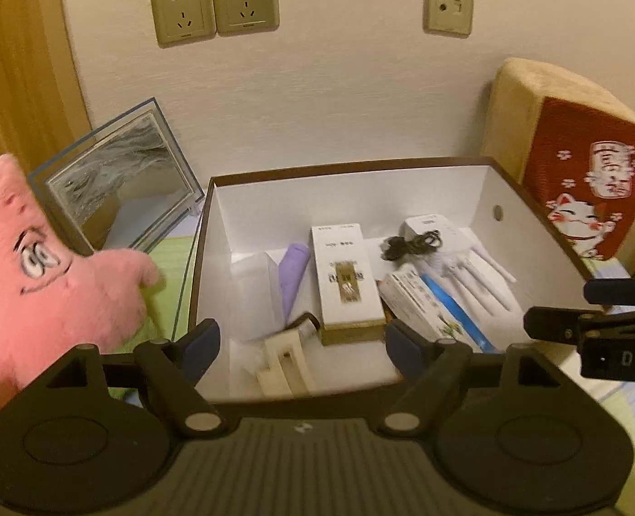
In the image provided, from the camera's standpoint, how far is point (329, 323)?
12.19 inches

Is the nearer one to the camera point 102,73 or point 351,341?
point 351,341

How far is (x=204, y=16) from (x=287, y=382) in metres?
0.448

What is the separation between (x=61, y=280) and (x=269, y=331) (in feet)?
0.668

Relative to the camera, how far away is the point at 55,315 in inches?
7.53

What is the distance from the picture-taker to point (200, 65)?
0.392m

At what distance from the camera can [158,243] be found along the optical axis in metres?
0.435

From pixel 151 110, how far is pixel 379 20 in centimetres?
34.5

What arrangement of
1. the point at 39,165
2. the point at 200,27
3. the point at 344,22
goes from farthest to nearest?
the point at 344,22, the point at 200,27, the point at 39,165

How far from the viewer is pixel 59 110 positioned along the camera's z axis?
0.313 metres

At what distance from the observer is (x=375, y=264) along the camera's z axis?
0.406m

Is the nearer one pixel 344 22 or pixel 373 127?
pixel 344 22

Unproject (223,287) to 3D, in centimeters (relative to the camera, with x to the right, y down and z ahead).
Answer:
(-9.7, 3.1, 34.1)

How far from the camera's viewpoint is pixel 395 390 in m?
0.185

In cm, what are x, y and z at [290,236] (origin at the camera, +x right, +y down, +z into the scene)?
(-3.3, -2.7, 40.9)

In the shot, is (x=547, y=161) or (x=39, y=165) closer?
(x=39, y=165)

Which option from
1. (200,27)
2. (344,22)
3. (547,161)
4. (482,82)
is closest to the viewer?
(547,161)

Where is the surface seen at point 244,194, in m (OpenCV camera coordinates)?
(-0.080, -0.069, 0.358)

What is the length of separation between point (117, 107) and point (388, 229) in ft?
1.412

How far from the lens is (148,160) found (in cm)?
40.2

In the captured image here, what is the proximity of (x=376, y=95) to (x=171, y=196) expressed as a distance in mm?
339

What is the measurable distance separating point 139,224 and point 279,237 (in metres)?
0.190

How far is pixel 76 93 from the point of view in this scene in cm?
35.0
